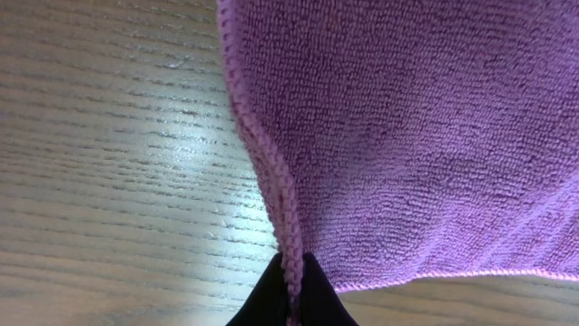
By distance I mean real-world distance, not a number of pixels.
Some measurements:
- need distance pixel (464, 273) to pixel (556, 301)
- Roughly 6.1 cm
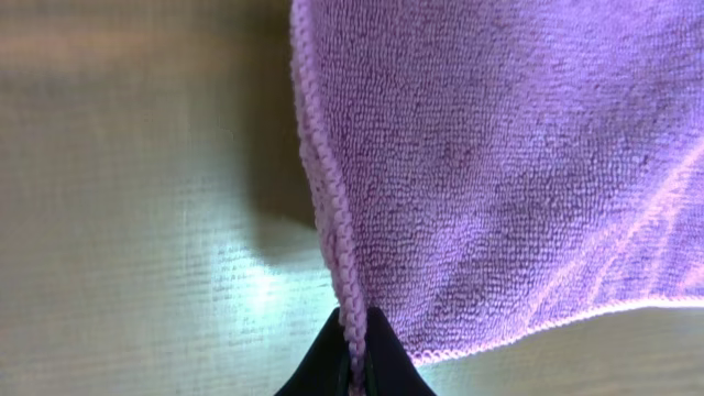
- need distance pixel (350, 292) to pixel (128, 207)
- Roughly 7.3 cm
